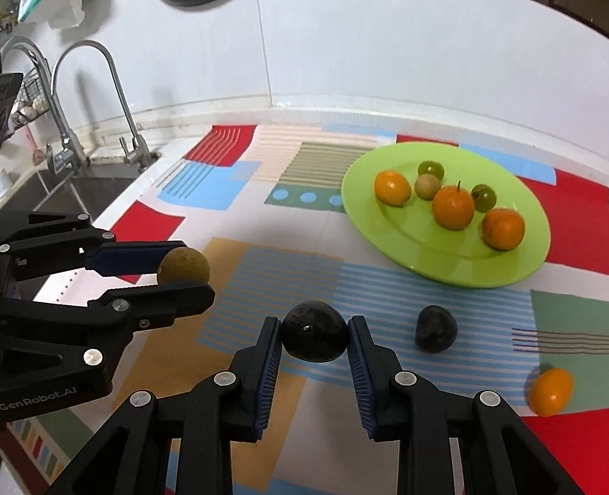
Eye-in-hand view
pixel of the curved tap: column 115, row 81
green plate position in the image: column 403, row 249
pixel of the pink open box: no pink open box in this image
